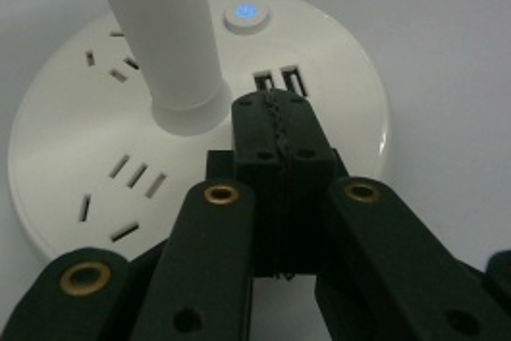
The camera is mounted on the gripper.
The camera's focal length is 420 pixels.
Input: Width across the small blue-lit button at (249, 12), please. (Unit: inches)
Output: ~0.6 inches
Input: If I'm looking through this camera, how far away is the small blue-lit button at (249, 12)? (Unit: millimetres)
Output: ~144 millimetres
